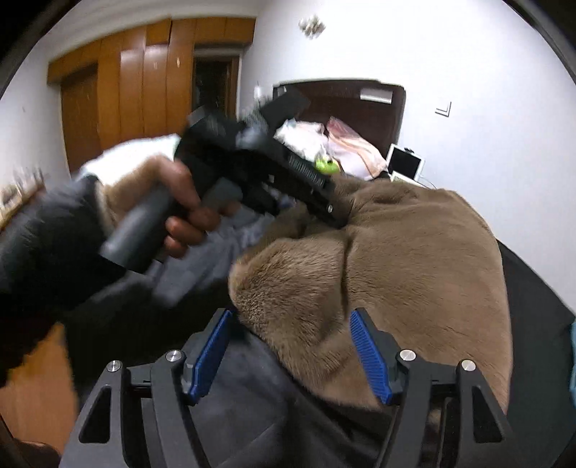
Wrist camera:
<question>How far does pixel column 204, row 228 lie from the point of view of this shot, in centimeters? Digits only.</question>
<answer>15.4</answer>
<question>Range to pixel column 327, row 267, in centimeters? Digits only.</question>
<answer>14.1</answer>
<question>Please report the distance between the lens and pixel column 395, row 330. (Unit: centimeters) Digits only.</question>
<answer>12.1</answer>
<question>In this picture, how far from the camera is pixel column 351, row 147, in centimeters? Digits only.</question>
<answer>114.0</answer>
<question>Range to pixel column 210, row 173, in centimeters? Digits only.</question>
<answer>14.3</answer>
<question>How far away from the viewer does pixel column 257, row 115 sit, in centimeters? Digits only.</question>
<answer>14.9</answer>
<question>how far is it pixel column 395, row 330 to pixel column 257, row 115
(Unit: centimeters) Digits only.</question>
<answer>18.2</answer>
